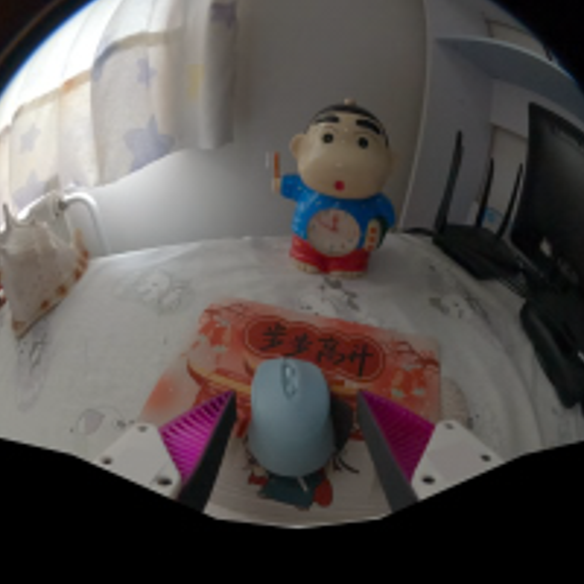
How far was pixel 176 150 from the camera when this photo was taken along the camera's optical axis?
453 mm

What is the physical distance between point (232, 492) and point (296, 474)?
5.1cm

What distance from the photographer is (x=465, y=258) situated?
37.1 cm

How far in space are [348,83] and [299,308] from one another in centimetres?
50.2

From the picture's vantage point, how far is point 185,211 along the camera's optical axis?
55.6 cm

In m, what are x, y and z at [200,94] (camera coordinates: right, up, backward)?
(-0.170, 0.360, -0.334)

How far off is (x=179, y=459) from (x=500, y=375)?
329mm

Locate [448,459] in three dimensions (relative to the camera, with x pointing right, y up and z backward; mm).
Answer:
(59, -63, -66)

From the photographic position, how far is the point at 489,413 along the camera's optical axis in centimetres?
18.1

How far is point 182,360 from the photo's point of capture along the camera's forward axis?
0.22 m

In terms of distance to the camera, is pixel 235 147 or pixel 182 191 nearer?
pixel 235 147

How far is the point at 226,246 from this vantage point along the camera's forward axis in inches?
14.74

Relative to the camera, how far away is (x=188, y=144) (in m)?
0.44

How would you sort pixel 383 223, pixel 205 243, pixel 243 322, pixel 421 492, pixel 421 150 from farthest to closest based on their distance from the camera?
pixel 421 150 → pixel 205 243 → pixel 383 223 → pixel 243 322 → pixel 421 492

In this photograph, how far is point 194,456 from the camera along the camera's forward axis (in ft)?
0.26

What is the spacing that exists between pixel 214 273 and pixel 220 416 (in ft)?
0.78

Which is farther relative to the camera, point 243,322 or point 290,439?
point 243,322

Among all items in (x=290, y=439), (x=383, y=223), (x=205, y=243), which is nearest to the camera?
(x=290, y=439)

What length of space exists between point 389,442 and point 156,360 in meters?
0.22

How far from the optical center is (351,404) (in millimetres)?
201

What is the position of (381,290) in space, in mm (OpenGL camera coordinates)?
(115, 2, -316)

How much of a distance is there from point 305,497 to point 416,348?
187 mm

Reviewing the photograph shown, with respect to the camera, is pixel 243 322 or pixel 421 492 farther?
pixel 243 322
